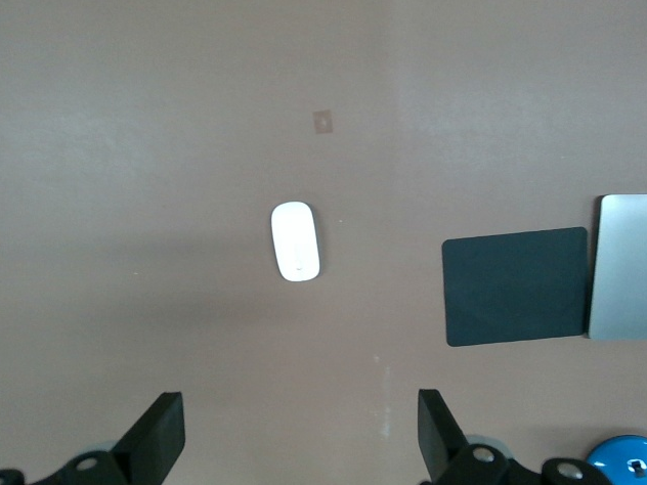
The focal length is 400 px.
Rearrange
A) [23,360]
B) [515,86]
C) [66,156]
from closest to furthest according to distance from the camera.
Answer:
[515,86]
[66,156]
[23,360]

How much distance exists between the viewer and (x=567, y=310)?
571mm

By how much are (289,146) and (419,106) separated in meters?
0.183

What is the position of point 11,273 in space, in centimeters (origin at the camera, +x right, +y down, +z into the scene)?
(-46.3, 4.6, 58.8)

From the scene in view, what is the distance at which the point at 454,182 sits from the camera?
1.793 feet

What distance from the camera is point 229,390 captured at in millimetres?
610

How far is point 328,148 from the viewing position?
54.5 centimetres

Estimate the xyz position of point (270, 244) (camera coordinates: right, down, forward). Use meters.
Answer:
(-0.075, 0.002, 0.570)

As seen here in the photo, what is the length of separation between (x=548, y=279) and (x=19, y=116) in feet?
2.552

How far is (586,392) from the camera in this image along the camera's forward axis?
592 millimetres

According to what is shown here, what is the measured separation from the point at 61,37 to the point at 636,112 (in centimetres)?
77.3

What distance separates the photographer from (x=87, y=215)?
0.571 meters

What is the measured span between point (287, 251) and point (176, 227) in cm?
16.4

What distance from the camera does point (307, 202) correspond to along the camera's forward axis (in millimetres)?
558

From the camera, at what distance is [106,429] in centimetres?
62.7

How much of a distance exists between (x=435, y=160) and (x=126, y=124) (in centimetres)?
42.8

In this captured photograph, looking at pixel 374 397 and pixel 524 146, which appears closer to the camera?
pixel 524 146

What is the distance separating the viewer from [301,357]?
59.7cm

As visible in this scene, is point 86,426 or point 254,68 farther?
point 86,426

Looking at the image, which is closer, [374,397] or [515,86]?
[515,86]

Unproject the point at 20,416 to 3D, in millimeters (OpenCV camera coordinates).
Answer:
(-481, 278, 628)

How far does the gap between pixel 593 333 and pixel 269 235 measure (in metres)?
0.494

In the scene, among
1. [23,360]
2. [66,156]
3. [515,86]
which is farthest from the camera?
[23,360]
